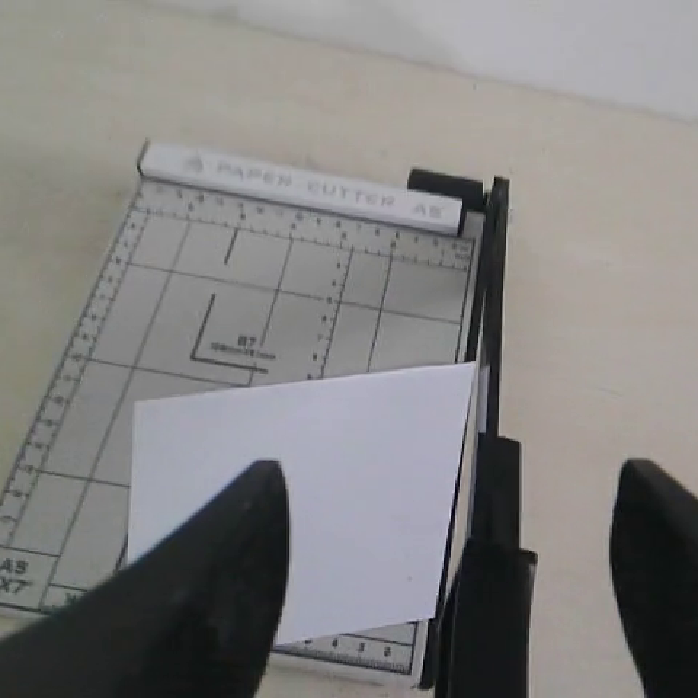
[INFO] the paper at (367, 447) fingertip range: 20 centimeters
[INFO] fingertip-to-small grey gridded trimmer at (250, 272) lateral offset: 10 centimeters to the left
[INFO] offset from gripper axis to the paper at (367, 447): 4 centimeters to the left, 9 centimeters down
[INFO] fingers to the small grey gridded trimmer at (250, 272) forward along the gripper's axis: 24 centimeters
